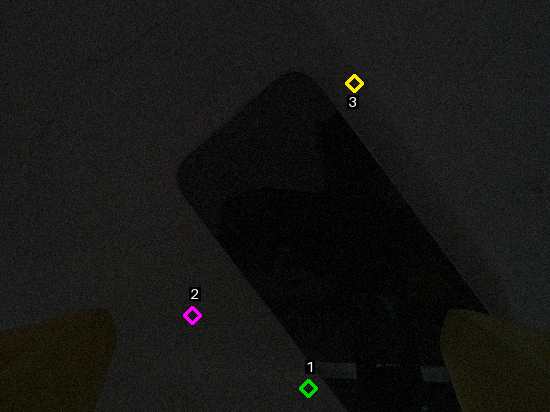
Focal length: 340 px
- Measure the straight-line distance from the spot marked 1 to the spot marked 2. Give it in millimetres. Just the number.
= 63
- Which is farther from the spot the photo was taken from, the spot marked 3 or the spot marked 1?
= spot marked 1
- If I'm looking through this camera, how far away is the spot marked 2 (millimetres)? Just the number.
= 160
